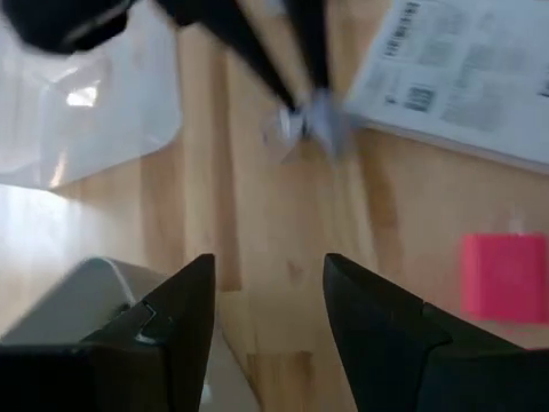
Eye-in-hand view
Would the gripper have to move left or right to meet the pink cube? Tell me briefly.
The pink cube? right.
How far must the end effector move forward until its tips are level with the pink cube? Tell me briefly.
I'd say 4.6 cm.
